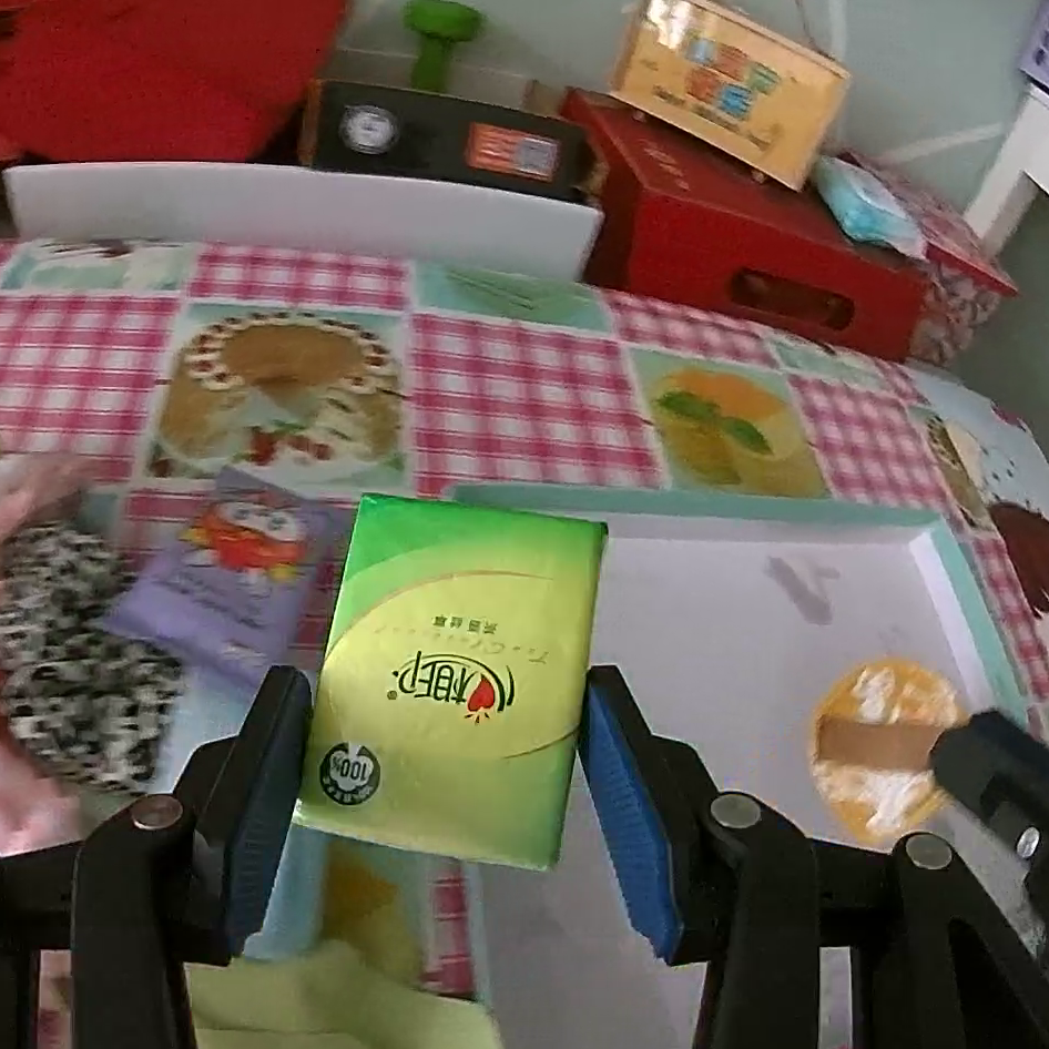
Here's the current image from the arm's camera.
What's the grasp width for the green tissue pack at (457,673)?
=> 0.045 m
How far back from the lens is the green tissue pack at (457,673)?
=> 0.112 m
